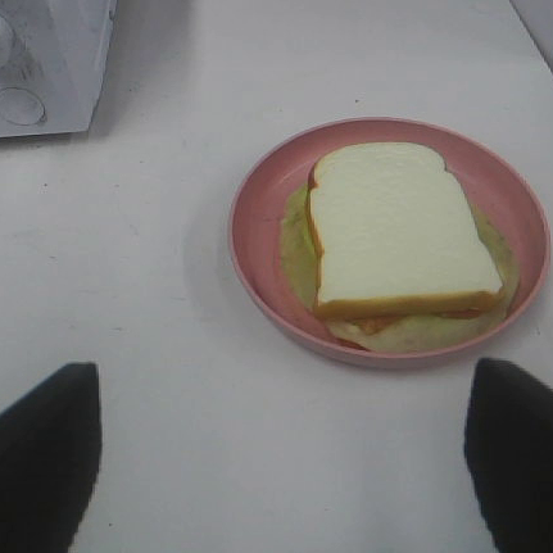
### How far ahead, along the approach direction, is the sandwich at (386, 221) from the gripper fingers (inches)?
Looks like 10.7 in.

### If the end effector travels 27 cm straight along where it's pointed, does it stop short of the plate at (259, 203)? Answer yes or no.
Yes.

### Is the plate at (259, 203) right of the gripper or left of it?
I'd say left.

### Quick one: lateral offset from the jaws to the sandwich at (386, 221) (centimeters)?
My estimate is 7.0 cm right.

